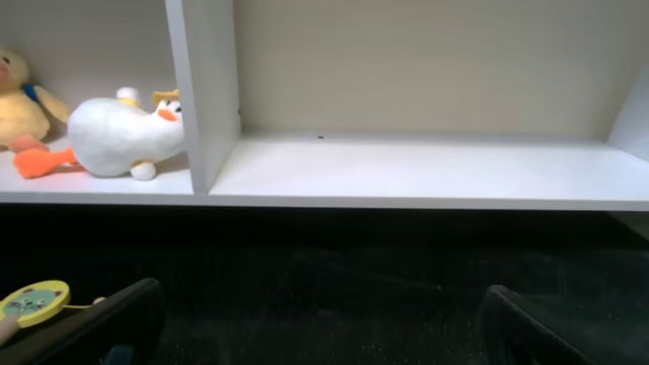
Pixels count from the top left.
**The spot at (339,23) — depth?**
42.3 cm.

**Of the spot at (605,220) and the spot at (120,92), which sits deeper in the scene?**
The spot at (605,220).

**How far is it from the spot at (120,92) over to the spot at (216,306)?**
24.4 cm.

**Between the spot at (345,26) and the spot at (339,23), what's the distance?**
0.9 cm.

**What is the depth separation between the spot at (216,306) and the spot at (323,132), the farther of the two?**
16.3 cm.

